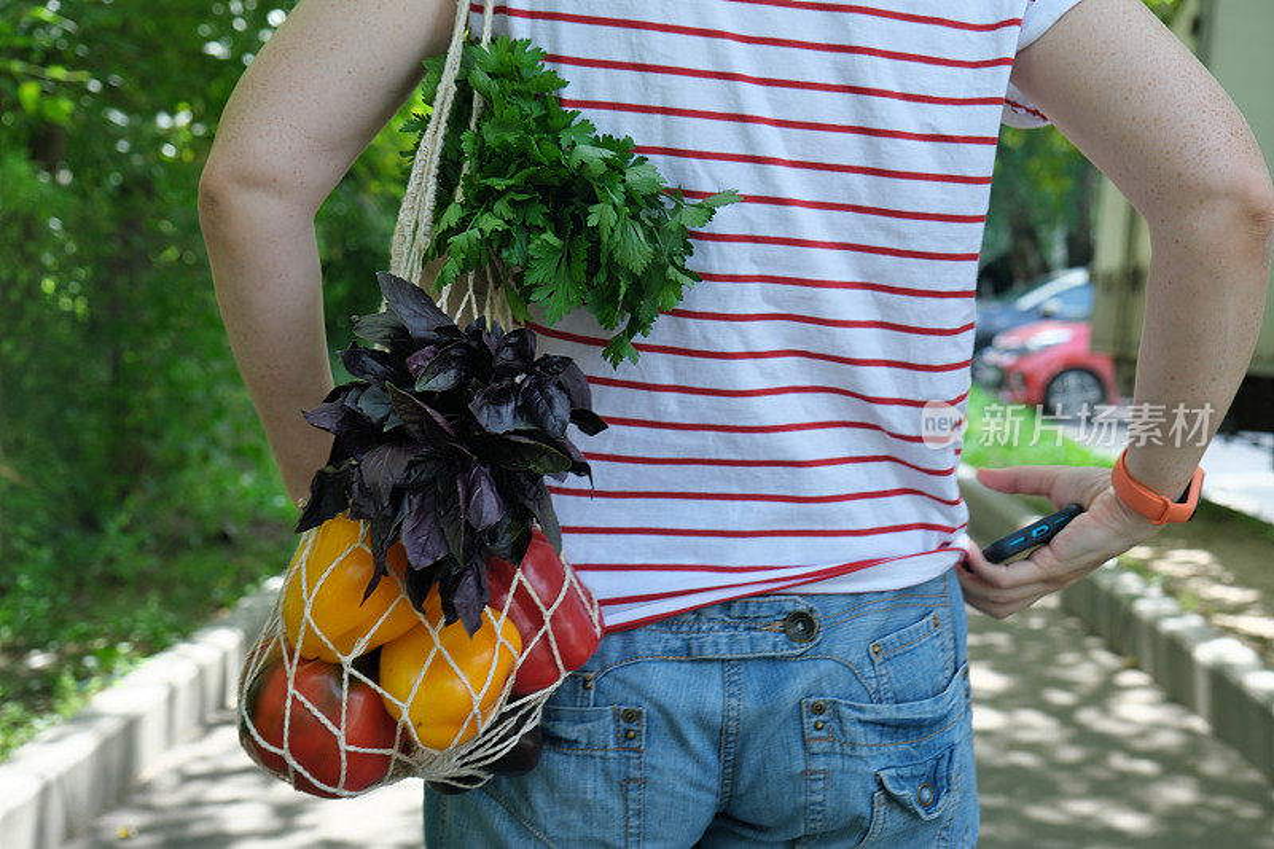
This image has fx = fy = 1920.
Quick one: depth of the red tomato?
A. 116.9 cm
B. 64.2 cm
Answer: A.
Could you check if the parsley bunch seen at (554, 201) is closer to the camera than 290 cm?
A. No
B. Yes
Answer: B.
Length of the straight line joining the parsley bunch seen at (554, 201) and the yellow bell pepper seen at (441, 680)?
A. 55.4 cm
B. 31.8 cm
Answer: B.
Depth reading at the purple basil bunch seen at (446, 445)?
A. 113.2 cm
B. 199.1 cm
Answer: A.
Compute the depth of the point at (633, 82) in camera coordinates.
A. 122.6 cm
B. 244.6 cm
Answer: A.
